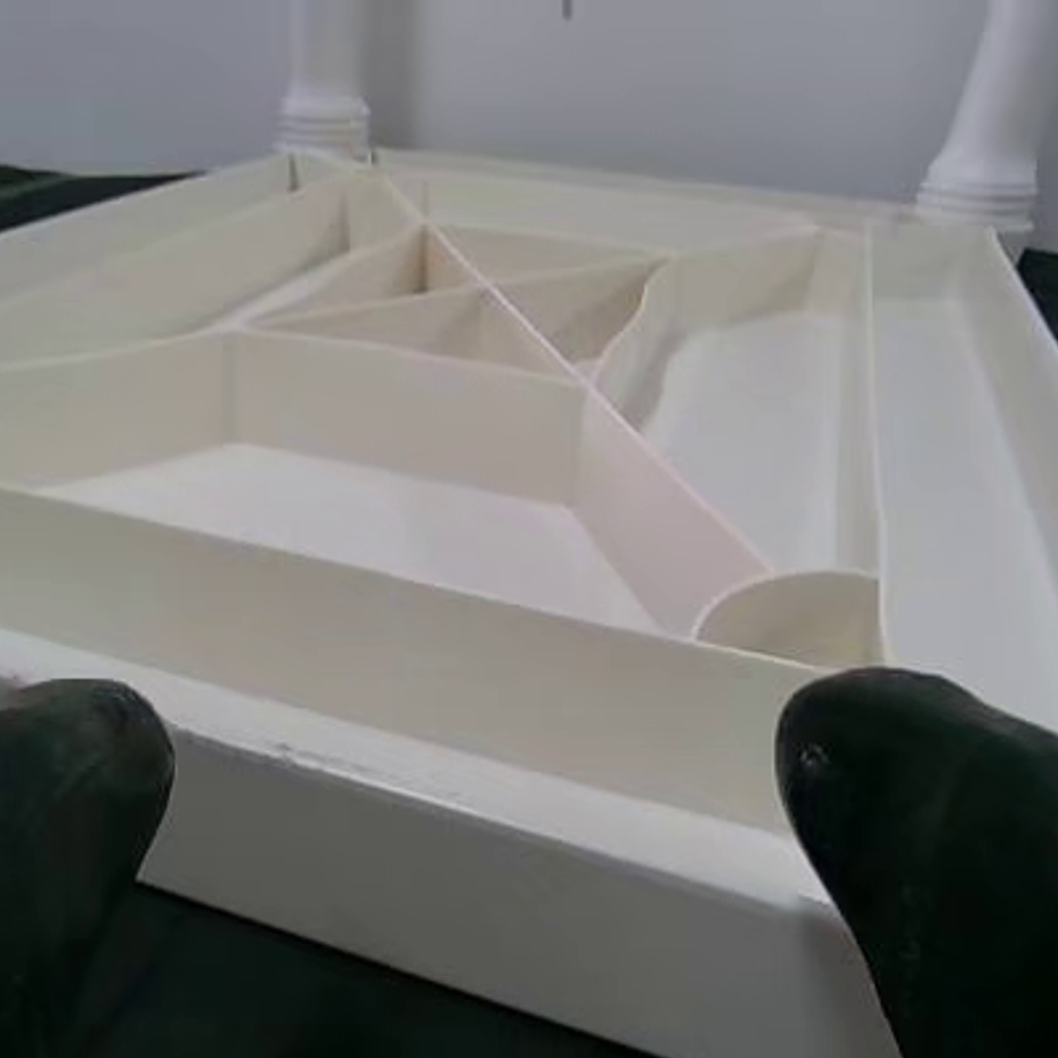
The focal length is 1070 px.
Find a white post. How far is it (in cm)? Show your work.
Position in the image: (332, 64)
Edges: (290, 79), (361, 79)
Span in the image = 361 - 290 = 71 px
True span ~ 3.7 cm
Distance = focal length * true span / span in the image = 1070 * 3.7 / 71 = 55.8 cm
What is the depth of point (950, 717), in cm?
8.0
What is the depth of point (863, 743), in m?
0.086
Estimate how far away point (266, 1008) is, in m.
0.145
